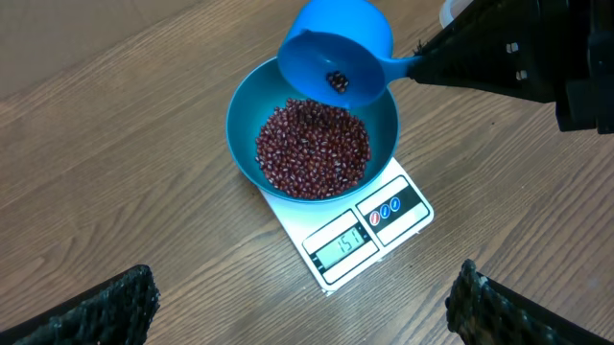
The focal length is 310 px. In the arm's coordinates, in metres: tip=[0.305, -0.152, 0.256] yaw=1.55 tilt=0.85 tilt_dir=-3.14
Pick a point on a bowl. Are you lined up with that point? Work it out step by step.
Bowl: pixel (241, 143)
Spot straight below the gripper: (313, 297)
Error right in the image ≈ -0.074 m
Error up in the image ≈ 0.145 m
Image right, in the arm's axes = (cos(yaw), sin(yaw)) = (cos(1.55), sin(1.55)) = (0.021, 1.000)
Image up, in the arm's axes = (-sin(yaw), cos(yaw)) = (-1.000, 0.021)
Move = error right * image right + error up * image up = -0.074 * (0.021, 1.000) + 0.145 * (-1.000, 0.021) = (-0.147, -0.071) m
Target = tip + move = (0.305, -0.152) + (-0.147, -0.071) = (0.158, -0.223) m
Length of the move = sqrt((-0.147)^2 + (-0.071)^2) = 0.163 m
Lined up (within 0.02 m)? 0.163 >= 0.02, so no
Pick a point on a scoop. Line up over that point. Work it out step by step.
Scoop: pixel (337, 53)
Spot straight below the gripper: (313, 297)
Error right in the image ≈ 0.019 m
Error up in the image ≈ 0.171 m
Image right, in the arm's axes = (cos(yaw), sin(yaw)) = (cos(1.55), sin(1.55)) = (0.021, 1.000)
Image up, in the arm's axes = (-sin(yaw), cos(yaw)) = (-1.000, 0.021)
Move = error right * image right + error up * image up = 0.019 * (0.021, 1.000) + 0.171 * (-1.000, 0.021) = (-0.171, 0.023) m
Target = tip + move = (0.305, -0.152) + (-0.171, 0.023) = (0.134, -0.129) m
Length of the move = sqrt((-0.171)^2 + 0.023^2) = 0.173 m
Already lined up (within 0.02 m)? 0.173 >= 0.02, so no
